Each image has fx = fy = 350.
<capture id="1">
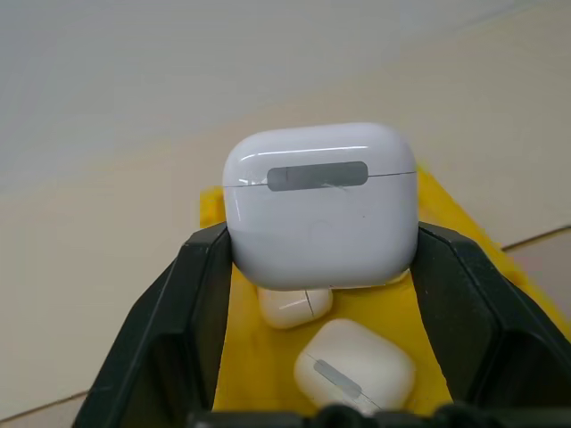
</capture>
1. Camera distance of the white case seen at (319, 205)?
3.3 inches
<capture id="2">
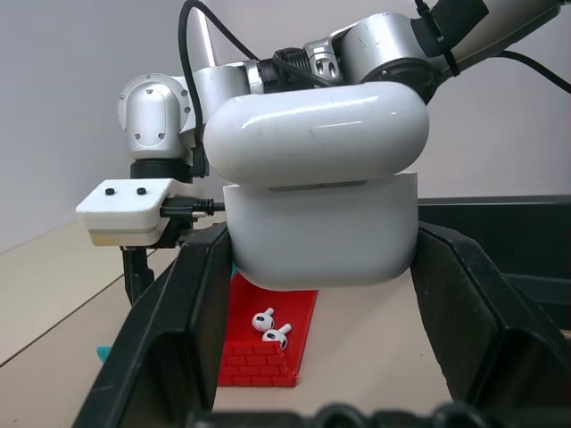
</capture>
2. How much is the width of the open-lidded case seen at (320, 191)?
1.9 inches
